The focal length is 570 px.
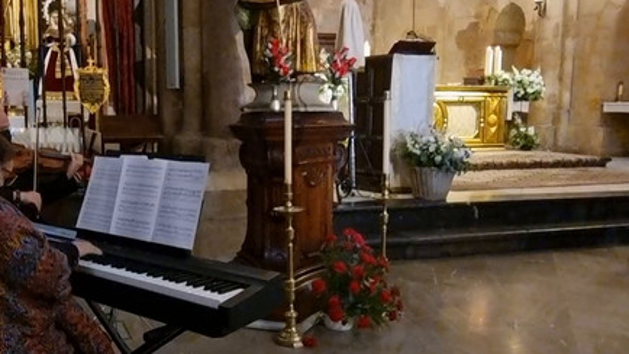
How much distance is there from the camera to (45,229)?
82.5 inches

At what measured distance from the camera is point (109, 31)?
4.63 metres

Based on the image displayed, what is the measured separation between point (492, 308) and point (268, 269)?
151 centimetres

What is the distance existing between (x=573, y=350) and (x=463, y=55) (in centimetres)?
1082

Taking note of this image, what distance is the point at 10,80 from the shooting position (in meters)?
4.66

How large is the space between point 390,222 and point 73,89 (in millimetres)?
3490

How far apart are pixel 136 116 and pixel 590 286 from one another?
3620mm

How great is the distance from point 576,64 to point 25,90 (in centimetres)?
958

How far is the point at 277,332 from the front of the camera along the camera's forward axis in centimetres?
333

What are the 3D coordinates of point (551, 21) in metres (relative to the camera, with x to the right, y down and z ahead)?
(4.12, -2.81, 11.37)

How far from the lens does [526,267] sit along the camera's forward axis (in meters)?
5.03

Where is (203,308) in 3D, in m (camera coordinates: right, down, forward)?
(-0.31, 0.36, 1.56)

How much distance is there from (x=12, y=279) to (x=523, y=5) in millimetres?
12087

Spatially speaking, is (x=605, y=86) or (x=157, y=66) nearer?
(x=157, y=66)

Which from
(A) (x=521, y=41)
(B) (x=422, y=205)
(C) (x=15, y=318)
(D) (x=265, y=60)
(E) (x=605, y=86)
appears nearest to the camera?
(C) (x=15, y=318)

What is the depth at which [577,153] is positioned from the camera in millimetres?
11080

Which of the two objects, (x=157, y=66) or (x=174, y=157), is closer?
(x=174, y=157)

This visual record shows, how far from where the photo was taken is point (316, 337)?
130 inches

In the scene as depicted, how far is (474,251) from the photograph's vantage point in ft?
17.7

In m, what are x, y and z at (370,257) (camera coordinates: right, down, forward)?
(0.30, 0.48, 3.54)

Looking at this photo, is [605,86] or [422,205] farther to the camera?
[605,86]

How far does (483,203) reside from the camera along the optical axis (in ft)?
18.2

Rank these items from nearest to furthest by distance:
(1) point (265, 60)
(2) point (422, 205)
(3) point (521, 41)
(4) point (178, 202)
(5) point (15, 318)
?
(5) point (15, 318), (4) point (178, 202), (1) point (265, 60), (2) point (422, 205), (3) point (521, 41)
